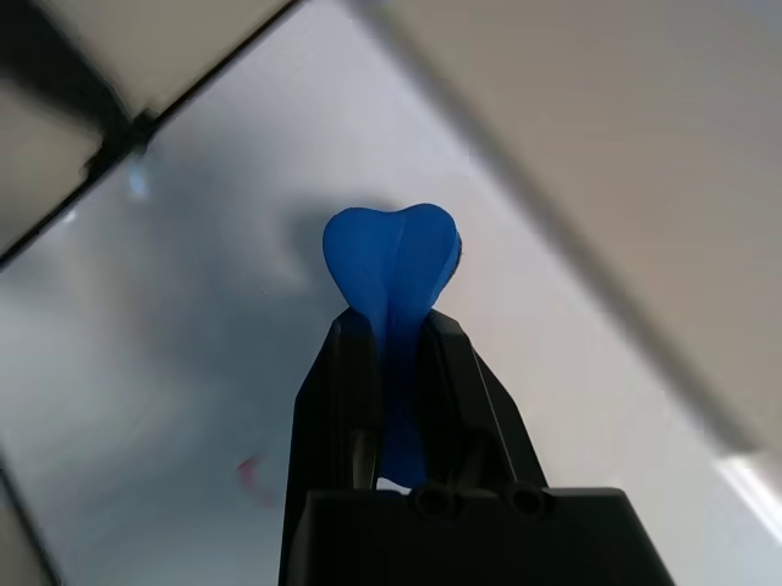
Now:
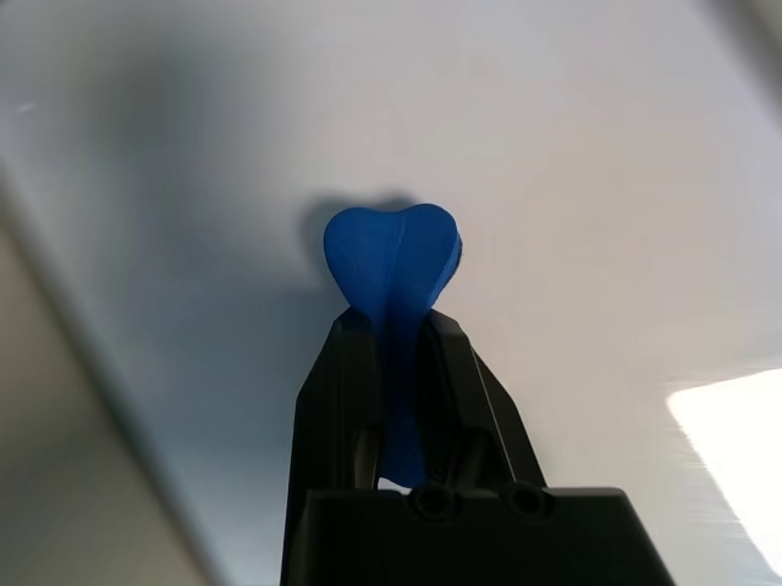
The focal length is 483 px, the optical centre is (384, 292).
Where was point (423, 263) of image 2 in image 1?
moved
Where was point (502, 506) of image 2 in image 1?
on the gripper
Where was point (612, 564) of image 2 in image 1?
on the gripper
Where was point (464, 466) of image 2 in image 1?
on the gripper
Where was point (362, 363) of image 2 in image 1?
on the gripper
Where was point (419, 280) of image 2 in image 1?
moved
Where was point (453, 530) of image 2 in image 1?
on the gripper
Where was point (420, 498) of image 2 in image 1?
on the gripper
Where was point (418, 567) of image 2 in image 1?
on the gripper
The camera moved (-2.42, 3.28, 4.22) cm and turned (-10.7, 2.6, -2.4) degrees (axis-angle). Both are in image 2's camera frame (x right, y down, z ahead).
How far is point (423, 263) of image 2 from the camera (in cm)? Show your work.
Match in image 1: it moved, so can't triangulate
Depth by eye ~ 12.7 cm
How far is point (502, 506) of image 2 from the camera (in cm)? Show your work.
Match in image 1: it moves with the camera, so can't triangulate
Depth by eye ~ 6.7 cm
